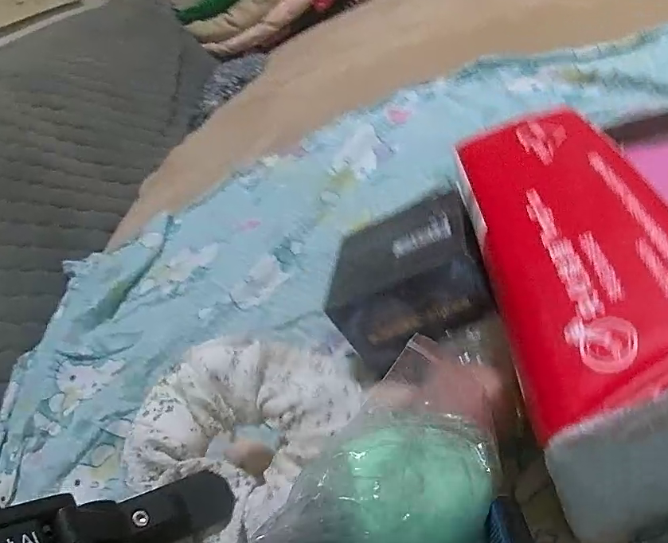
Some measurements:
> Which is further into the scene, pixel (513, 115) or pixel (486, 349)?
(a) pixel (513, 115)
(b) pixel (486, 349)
(a)
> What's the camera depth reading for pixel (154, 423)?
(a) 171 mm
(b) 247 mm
(a)
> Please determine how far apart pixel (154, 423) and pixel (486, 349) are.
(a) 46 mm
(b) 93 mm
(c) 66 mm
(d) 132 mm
(d)
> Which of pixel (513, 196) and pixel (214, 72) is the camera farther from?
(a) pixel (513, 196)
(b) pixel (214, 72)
(b)
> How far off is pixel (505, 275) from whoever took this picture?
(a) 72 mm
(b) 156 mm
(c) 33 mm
(b)
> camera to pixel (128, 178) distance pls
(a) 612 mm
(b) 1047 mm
(b)
